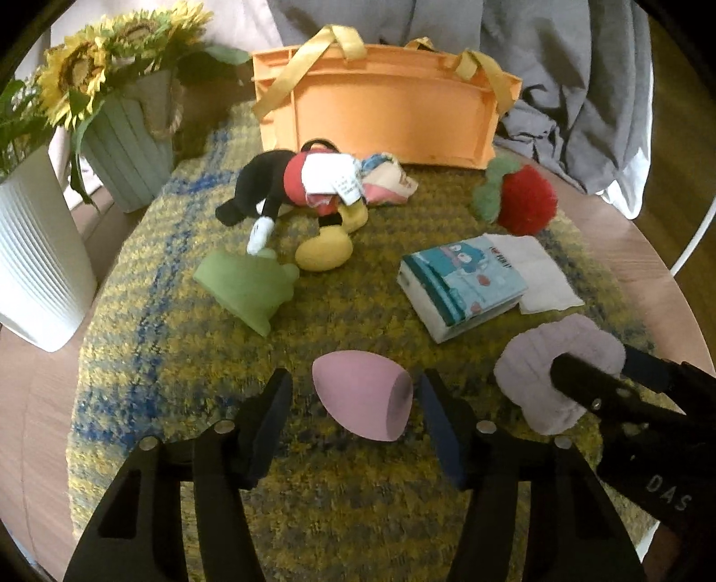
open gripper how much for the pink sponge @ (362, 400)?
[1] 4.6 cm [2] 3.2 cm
[1]
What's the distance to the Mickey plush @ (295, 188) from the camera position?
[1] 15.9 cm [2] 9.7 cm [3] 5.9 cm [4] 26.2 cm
[1]
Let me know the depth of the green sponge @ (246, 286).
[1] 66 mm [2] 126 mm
[2]
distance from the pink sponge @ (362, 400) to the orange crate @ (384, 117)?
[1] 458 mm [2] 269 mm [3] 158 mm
[2]
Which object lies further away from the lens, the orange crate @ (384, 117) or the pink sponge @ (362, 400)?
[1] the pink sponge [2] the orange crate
[2]
